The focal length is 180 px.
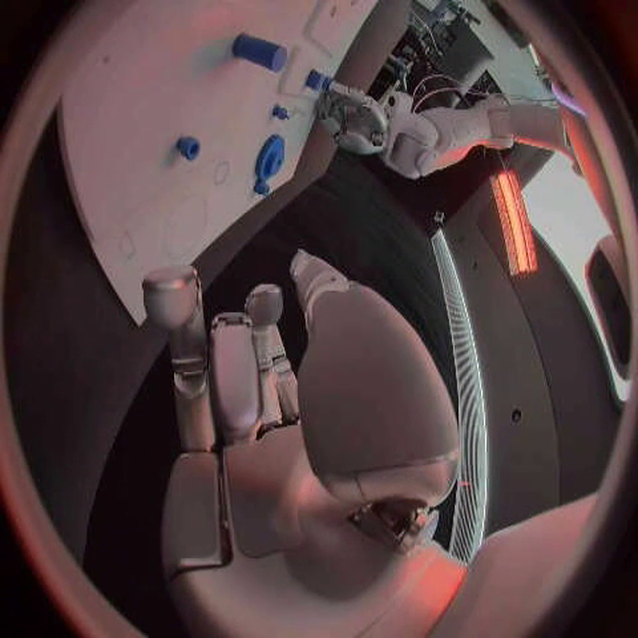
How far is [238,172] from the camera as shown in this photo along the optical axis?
0.616 feet

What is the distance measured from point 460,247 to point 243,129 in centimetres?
280.1

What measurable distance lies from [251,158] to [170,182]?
0.129m

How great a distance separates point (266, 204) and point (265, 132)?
0.587 feet

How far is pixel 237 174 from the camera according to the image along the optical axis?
7.42 inches

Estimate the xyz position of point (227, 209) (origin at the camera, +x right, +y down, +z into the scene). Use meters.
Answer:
(-0.122, -0.125, 0.218)

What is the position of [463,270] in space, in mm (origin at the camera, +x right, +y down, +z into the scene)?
(1864, -488, 1747)

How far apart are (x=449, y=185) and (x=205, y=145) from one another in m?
3.187

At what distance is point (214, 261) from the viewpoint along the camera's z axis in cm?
27.9

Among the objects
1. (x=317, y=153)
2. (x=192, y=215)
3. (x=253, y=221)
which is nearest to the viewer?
(x=192, y=215)

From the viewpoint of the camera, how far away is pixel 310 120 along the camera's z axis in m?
0.265

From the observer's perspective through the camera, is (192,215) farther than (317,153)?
No

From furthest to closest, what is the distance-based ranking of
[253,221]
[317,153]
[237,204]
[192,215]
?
1. [317,153]
2. [253,221]
3. [237,204]
4. [192,215]

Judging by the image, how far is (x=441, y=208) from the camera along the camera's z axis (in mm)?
2107

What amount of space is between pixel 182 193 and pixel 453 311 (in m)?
2.026

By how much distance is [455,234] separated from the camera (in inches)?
80.58

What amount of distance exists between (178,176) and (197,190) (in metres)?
0.034

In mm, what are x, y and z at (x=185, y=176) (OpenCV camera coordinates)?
(-115, -102, 115)

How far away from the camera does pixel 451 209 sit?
207.5cm

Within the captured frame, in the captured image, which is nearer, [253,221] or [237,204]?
[237,204]

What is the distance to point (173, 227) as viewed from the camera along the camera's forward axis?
136 millimetres

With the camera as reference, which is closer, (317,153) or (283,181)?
(283,181)

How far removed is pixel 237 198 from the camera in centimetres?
22.4
